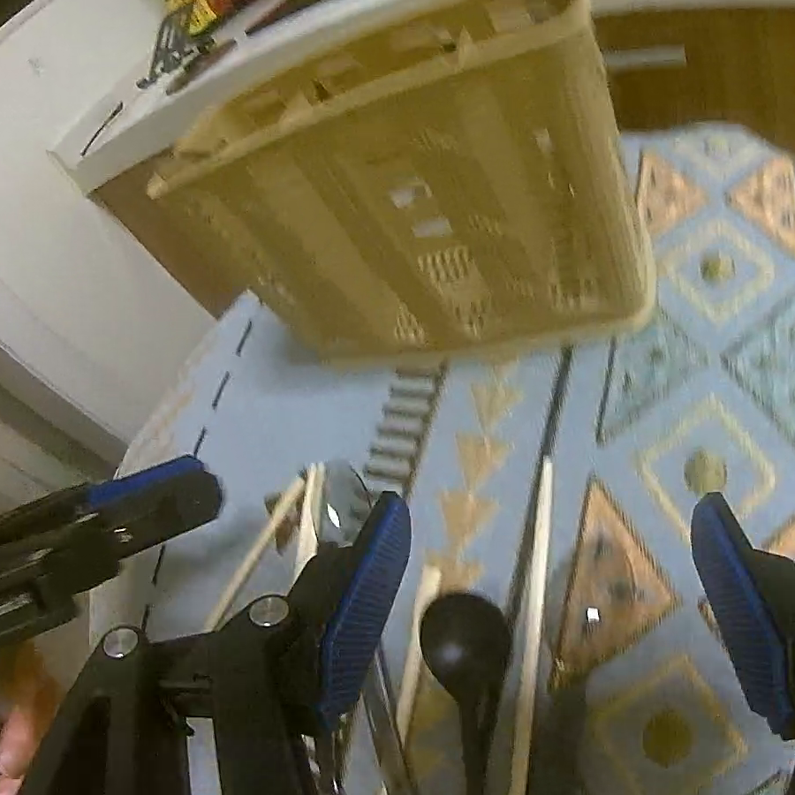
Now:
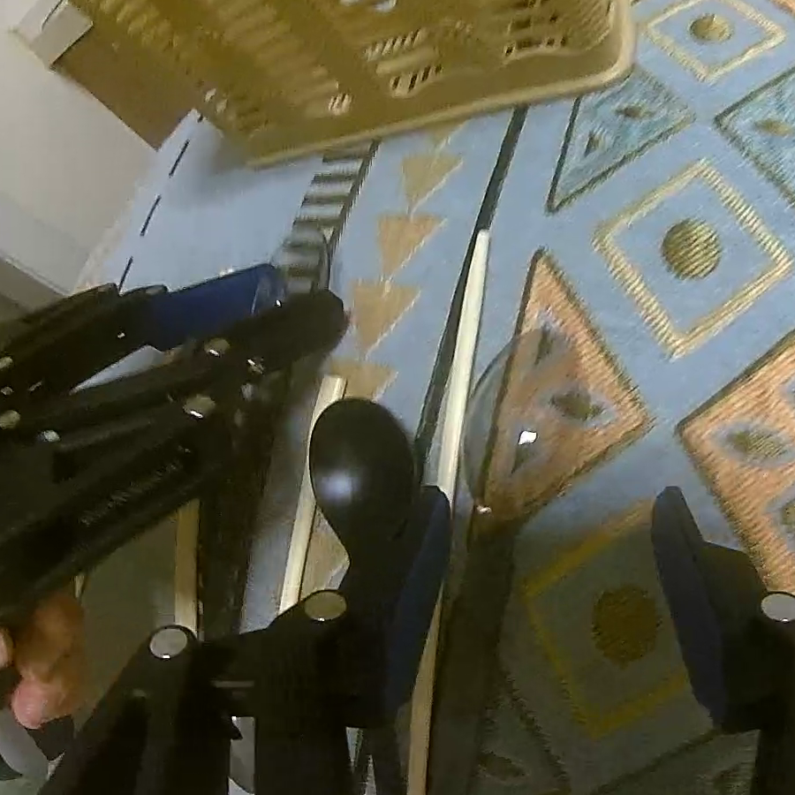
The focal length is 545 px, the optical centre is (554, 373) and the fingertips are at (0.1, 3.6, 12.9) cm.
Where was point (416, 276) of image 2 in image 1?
[494, 490]
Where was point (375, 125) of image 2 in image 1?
[443, 349]
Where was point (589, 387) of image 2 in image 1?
[634, 578]
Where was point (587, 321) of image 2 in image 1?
[630, 529]
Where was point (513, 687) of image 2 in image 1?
[585, 786]
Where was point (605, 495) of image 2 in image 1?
[650, 652]
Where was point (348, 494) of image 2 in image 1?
[463, 662]
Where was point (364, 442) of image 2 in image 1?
[475, 625]
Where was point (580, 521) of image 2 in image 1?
[633, 670]
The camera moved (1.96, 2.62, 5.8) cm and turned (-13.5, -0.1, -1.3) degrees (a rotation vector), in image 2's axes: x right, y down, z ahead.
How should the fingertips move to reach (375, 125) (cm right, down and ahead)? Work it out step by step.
In image 1: (443, 349)
Lens distortion: too large to triangulate
Estimated depth ~ 19.1 cm
Right of the camera ~ -7.1 cm
Down from the camera ~ -9.8 cm
Offset = (right, down, depth) - fingertips = (-7.1, -9.8, 19.1) - (0.1, 3.6, 12.9) = (-7.2, -13.4, 6.2) cm
If I closed now, would that point be between the fingertips? no
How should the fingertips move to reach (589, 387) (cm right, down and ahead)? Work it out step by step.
In image 1: (634, 578)
Lens distortion: too large to triangulate
Estimated depth ~ 14.4 cm
Right of the camera = (x - centre x) * depth / focal length = (589 - 554) * 14.4 / 545 = 0.9 cm
Down from the camera = (y - centre y) * depth / focal length = (387 - 373) * 14.4 / 545 = 0.4 cm
Offset = (right, down, depth) - fingertips = (0.9, 0.4, 14.4) - (0.1, 3.6, 12.9) = (0.8, -3.2, 1.5) cm
If I closed now, would that point be between the fingertips? no
